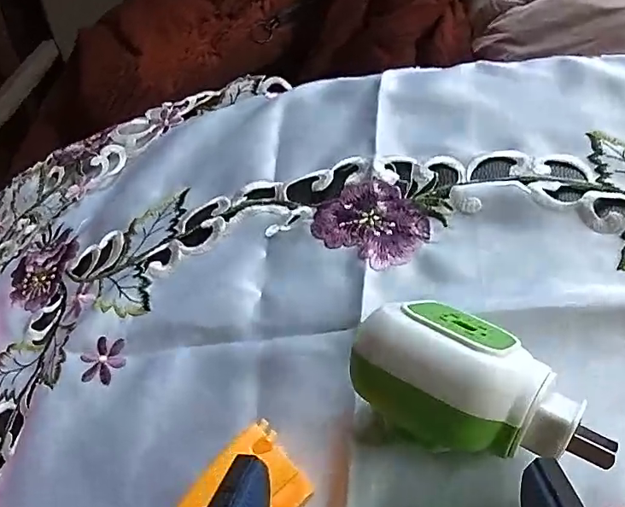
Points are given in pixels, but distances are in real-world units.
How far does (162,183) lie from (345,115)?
0.410ft

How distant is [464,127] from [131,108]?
41.0cm

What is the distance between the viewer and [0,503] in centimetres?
22.1

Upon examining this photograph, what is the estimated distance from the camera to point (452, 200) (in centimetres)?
24.8

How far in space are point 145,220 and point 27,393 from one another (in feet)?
0.414

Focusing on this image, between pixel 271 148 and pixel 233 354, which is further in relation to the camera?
pixel 271 148

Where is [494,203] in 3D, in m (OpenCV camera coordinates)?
(0.086, -0.025, 0.239)

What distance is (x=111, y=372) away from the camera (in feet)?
0.805

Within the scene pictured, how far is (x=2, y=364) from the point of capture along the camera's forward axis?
284 mm

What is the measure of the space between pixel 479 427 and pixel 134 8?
2.519 ft

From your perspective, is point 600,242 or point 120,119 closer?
point 600,242

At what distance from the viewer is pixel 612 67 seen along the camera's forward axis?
282 millimetres

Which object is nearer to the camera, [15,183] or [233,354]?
[233,354]

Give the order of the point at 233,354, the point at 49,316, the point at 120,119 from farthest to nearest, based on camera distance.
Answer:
1. the point at 120,119
2. the point at 49,316
3. the point at 233,354

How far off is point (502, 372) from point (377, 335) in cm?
4.0

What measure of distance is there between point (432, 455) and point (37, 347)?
0.792 feet

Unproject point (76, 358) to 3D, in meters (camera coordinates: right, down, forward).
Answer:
(-0.126, 0.051, 0.255)

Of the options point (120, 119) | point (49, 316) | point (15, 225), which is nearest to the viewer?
point (49, 316)

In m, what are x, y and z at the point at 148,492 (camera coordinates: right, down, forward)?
(-0.073, 0.098, 0.199)

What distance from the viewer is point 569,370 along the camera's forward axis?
6.95 inches

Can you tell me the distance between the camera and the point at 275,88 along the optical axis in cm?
43.0

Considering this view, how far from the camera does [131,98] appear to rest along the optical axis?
563 millimetres

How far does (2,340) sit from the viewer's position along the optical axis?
11.79 inches
